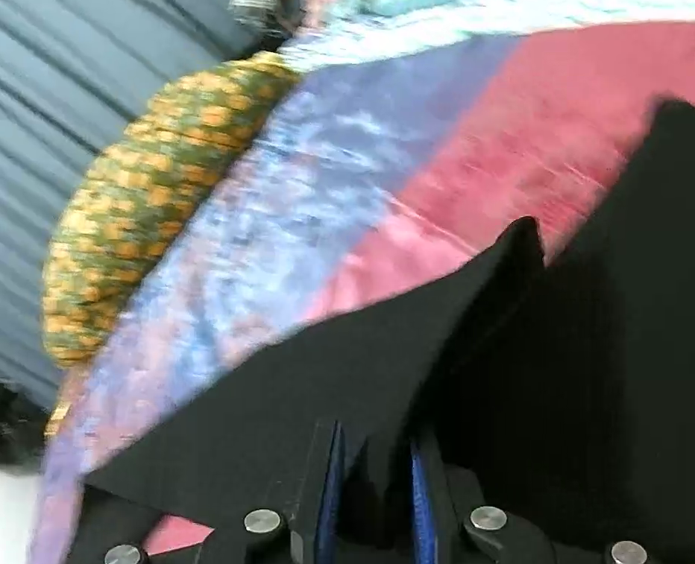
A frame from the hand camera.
- Does the surface at (x=218, y=479) lie beyond 400 millimetres of the camera?
- no
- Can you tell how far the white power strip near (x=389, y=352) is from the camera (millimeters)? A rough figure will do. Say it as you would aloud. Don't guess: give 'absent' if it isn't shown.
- absent
- If you stretched a string from the surface at (x=138, y=55) straight to the surface at (x=185, y=414), how long would it be (millimeters)? A rough figure will do. Say it as you would aloud.
- two thousand two hundred ninety-seven millimetres
- Any grey curtain in view?
- yes
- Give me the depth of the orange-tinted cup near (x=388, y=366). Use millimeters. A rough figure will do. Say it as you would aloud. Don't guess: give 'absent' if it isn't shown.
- absent
